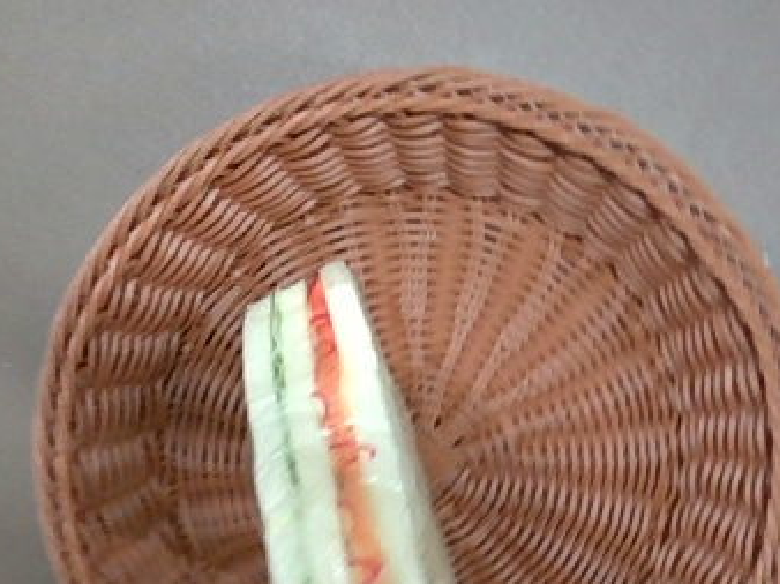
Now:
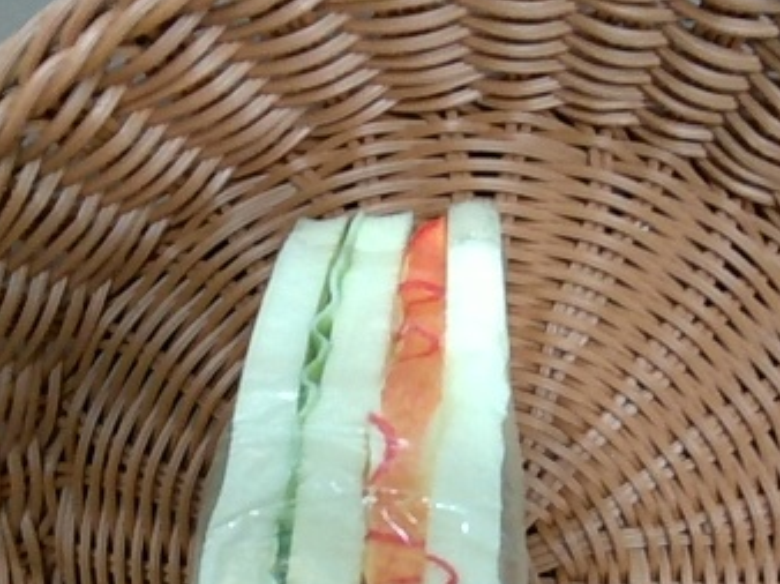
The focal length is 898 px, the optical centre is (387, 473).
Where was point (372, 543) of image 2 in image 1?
[332, 450]
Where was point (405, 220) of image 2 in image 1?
[301, 284]
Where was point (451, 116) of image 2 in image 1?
[306, 216]
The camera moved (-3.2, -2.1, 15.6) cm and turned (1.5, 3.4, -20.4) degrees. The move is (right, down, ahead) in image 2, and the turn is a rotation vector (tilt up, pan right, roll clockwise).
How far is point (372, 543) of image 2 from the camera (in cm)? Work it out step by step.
In image 1: (332, 450)
Lens distortion: small
Without the rotation = (332, 450) rotated by (-1.5, -3.4, 20.4) degrees = (287, 446)
Disparity in y = 446 - 543 = -97 px
Pixels from centre = 446 - 473 = -27 px
Depth = (focal length * move down - pixels from centre * move ahead) / disparity = (898 * (-2.1) - (-27) * 15.6) / (-97) = (-1885.8 - (-421.2)) / (-97) = -1464.6 / (-97) = 15.1 cm
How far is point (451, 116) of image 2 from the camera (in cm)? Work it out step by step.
In image 1: (306, 216)
Lens distortion: small
Without the rotation = (306, 216) rotated by (-1.5, -3.4, 20.4) degrees = (344, 218)
Disparity in x = 344 - 451 = -107 px
Pixels from centre = 344 - 387 = -43 px
Depth = (focal length * move right - pixels from centre * move ahead) / disparity = (898 * (-3.2) - (-43) * 15.6) / (-107) = (-2873.6 - (-670.8)) / (-107) = -2202.8 / (-107) = 20.6 cm
